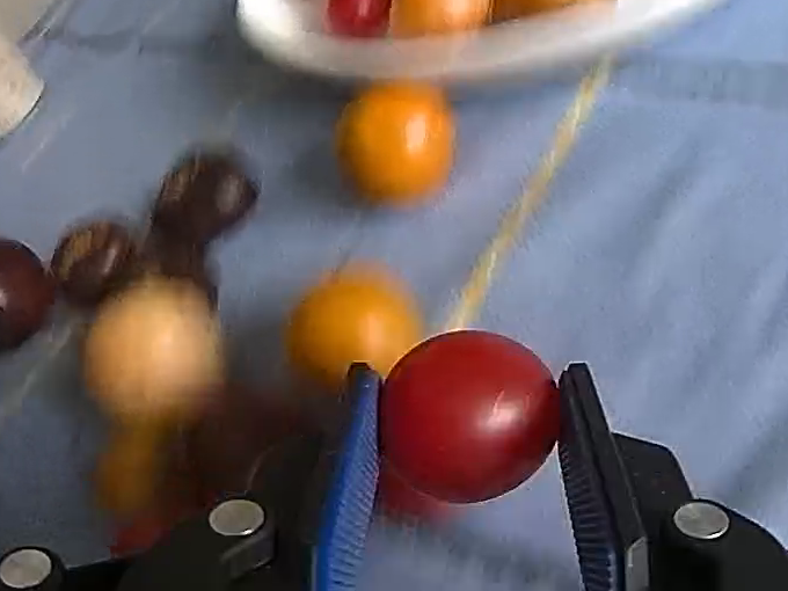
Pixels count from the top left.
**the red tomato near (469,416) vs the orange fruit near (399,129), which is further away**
Probably the orange fruit.

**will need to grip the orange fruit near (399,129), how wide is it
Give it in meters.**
About 0.036m.

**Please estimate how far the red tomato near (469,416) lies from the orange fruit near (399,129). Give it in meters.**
Estimated: 0.118m.

